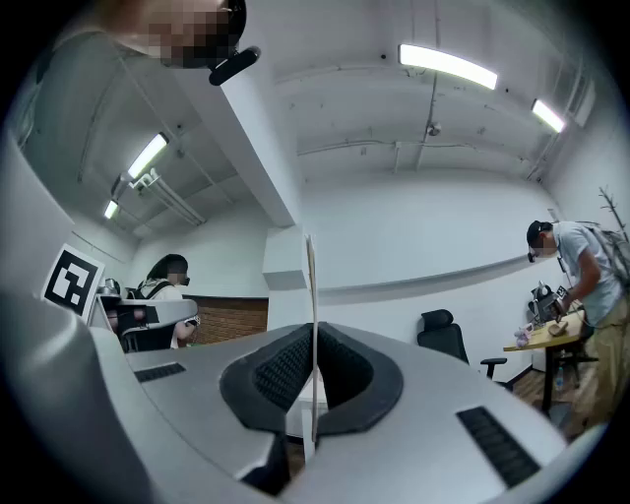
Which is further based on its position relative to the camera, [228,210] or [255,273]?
[228,210]

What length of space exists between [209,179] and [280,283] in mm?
2153

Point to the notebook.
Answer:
(313, 286)

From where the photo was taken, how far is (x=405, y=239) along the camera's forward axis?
142.6 cm

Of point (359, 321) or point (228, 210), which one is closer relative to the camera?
point (359, 321)

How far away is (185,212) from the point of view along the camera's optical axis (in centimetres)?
228.6

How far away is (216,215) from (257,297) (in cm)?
196.9

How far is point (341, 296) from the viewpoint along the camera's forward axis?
4.821ft

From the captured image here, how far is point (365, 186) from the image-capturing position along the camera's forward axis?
1.89 metres

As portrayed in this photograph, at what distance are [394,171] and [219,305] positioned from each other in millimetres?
3147

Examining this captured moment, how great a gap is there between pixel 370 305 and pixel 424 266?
658 mm

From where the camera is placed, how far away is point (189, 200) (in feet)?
7.69

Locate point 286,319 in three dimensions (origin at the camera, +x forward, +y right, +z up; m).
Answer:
(1.307, -0.273, -0.649)

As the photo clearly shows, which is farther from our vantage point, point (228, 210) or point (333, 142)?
point (228, 210)

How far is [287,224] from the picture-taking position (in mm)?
1602

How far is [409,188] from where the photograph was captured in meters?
1.72

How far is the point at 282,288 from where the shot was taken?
4.765 ft

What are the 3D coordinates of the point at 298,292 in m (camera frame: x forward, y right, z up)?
(1.400, -0.168, -0.412)
